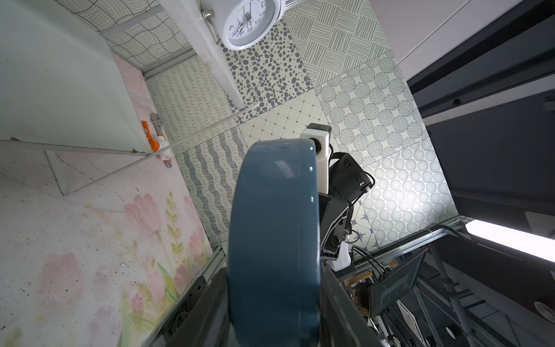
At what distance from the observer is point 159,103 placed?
823 millimetres

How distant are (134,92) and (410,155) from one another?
1030 mm

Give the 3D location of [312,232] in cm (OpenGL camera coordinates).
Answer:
(1.6, -2.4, -7.8)

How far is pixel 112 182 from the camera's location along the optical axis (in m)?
0.429

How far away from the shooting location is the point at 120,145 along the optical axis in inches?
10.34

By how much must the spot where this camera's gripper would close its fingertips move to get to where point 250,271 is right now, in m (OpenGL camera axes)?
(-0.009, 0.012, 0.016)

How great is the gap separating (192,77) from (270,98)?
0.340 metres

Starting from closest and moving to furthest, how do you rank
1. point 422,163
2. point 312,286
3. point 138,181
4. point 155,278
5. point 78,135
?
point 312,286
point 78,135
point 155,278
point 138,181
point 422,163

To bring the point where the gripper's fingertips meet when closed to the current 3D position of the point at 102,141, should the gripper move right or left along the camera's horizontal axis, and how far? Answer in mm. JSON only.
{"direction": "left", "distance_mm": 209}

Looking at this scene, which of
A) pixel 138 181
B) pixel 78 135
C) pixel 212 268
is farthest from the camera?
pixel 212 268

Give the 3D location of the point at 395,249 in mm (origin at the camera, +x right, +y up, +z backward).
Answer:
(482, -298, -767)

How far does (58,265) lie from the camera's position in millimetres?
283

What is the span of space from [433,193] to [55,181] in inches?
43.40

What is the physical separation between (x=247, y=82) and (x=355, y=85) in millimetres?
440

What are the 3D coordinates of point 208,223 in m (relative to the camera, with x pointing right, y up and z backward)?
(-0.272, -0.213, -0.817)

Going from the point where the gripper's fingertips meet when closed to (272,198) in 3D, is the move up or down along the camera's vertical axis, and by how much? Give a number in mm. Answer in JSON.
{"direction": "up", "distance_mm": 39}

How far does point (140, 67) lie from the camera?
0.777 m

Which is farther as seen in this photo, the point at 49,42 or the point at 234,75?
the point at 234,75

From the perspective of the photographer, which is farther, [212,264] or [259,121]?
[259,121]

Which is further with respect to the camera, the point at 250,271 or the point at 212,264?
the point at 212,264

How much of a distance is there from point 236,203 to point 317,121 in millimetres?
752

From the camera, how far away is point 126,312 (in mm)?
347

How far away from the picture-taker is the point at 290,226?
0.256 feet

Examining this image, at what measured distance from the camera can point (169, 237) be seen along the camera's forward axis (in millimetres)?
534

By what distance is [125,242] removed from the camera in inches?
15.80

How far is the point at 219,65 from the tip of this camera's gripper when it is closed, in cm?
17.5

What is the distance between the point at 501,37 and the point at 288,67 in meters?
2.407
